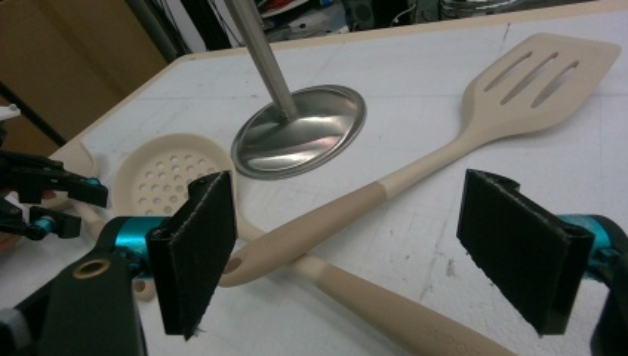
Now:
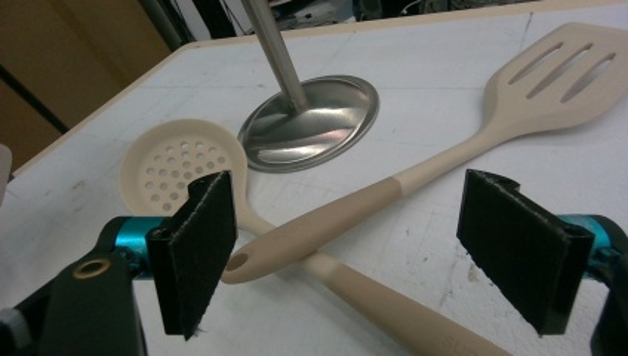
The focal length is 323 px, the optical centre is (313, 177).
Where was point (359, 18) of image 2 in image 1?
[351, 27]
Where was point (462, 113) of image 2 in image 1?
[443, 119]
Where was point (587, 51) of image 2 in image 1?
[553, 59]
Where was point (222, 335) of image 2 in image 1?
[218, 335]
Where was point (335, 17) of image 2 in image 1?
[329, 26]
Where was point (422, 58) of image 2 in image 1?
[407, 67]
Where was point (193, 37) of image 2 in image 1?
[189, 49]
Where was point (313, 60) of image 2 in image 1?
[304, 70]
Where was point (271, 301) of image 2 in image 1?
[264, 301]
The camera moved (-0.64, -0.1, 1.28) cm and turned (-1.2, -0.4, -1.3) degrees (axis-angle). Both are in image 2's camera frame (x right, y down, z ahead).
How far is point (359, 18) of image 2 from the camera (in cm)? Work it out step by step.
In image 1: (351, 27)
Lens distortion: small
Without the rotation = (351, 27) rotated by (1.2, 0.4, 1.3) degrees = (357, 19)
Disparity in x = 357 - 359 = -2 px, too small to triangulate
Depth ≈ 163.2 cm
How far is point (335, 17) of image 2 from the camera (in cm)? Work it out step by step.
In image 1: (329, 26)
Lens distortion: small
Without the rotation = (329, 26) rotated by (1.2, 0.4, 1.3) degrees = (335, 18)
Disparity in y = 18 - 17 = 1 px, too small to triangulate
Depth ≈ 233.3 cm
